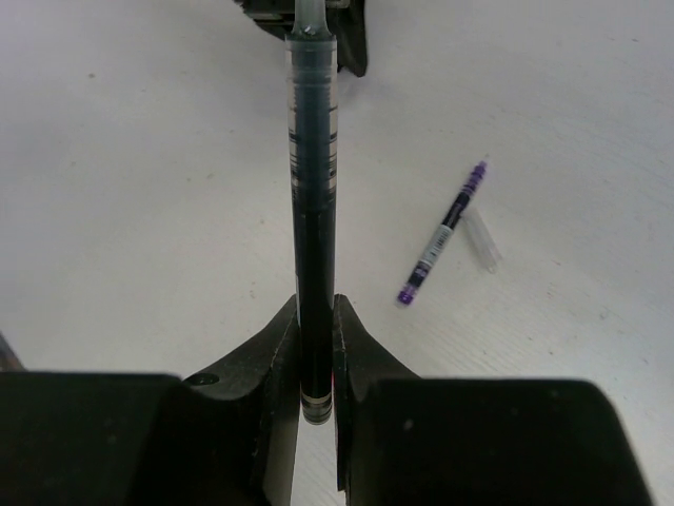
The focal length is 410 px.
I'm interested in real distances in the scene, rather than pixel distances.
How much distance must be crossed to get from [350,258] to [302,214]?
0.663ft

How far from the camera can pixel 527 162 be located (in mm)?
289

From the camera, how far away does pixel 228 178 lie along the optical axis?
33.5 centimetres

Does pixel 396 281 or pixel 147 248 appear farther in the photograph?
pixel 147 248

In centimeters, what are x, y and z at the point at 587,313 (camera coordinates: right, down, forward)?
(15.1, 3.3, 24.8)

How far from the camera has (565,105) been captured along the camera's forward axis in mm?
300

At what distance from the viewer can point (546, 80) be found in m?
0.310

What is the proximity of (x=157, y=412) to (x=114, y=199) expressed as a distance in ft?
1.208

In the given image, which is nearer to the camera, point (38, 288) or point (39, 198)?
point (38, 288)

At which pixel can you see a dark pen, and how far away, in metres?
(313, 211), 0.088 metres

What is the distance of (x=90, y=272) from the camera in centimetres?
32.9

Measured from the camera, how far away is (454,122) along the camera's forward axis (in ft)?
1.025

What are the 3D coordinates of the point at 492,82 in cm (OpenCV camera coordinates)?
(12.0, -13.7, 31.8)

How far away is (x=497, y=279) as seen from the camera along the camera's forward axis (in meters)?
0.265

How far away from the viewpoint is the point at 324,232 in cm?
9.1

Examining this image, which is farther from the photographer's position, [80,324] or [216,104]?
[216,104]

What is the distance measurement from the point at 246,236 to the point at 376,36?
210mm

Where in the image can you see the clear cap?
[484, 240]

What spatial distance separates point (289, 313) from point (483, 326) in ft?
0.568
